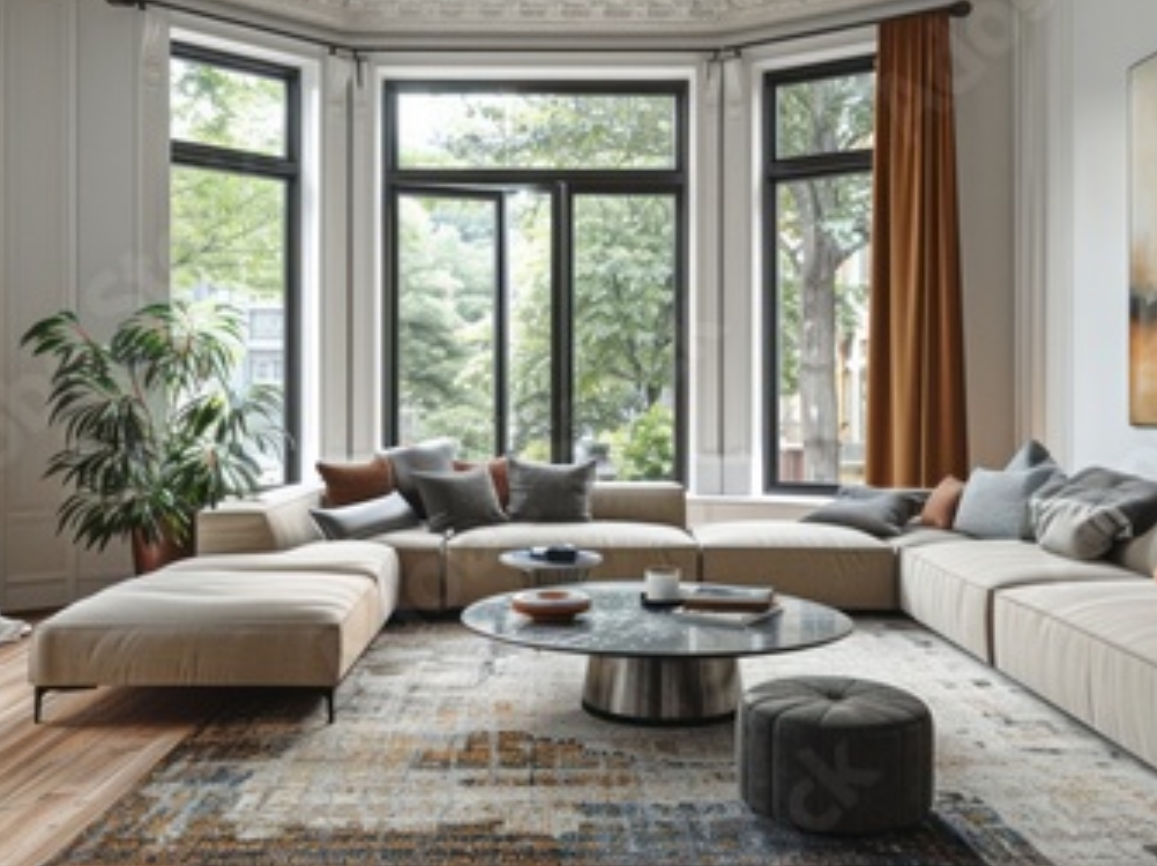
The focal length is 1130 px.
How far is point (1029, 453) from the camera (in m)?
5.443
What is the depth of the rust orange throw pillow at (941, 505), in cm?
570.9
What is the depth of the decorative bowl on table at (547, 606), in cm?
370.9
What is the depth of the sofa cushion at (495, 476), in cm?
607.8
